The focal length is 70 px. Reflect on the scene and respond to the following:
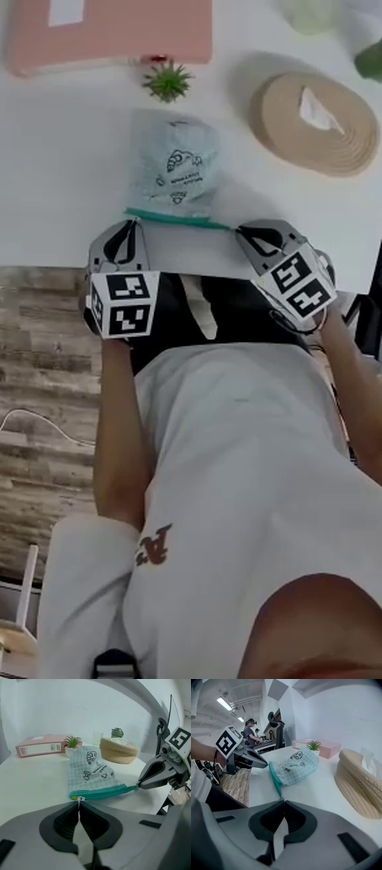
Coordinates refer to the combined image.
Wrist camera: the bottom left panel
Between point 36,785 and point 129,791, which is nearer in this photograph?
point 36,785

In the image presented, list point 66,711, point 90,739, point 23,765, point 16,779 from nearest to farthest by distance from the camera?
point 16,779 < point 23,765 < point 66,711 < point 90,739

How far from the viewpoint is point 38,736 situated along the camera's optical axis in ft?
0.949

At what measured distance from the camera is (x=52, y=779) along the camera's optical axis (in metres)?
0.158

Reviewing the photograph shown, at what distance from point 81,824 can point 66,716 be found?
2.178 feet

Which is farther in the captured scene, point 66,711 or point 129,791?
point 66,711

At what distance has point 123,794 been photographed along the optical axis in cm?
17.6

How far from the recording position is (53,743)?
0.241 meters

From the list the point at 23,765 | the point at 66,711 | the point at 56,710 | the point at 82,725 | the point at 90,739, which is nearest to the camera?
the point at 23,765

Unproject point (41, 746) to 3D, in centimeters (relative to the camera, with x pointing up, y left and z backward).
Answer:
(12.1, 23.0, -21.8)

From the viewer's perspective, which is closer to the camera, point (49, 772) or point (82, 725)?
point (49, 772)

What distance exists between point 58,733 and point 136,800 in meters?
0.650

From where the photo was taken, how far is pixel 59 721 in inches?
15.66

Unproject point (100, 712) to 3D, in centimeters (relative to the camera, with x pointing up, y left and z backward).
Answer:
(55.7, -7.4, -49.2)

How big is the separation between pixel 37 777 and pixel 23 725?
570 mm

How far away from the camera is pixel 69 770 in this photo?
17.2 centimetres

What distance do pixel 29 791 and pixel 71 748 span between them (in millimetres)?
204

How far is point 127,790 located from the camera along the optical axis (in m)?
0.170

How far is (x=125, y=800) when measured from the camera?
0.530 feet

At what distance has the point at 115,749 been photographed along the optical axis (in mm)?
283

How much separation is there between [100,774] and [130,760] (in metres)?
0.249

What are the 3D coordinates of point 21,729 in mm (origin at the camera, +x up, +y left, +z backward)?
(369, 574, -265)

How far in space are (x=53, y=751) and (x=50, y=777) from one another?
0.172 metres
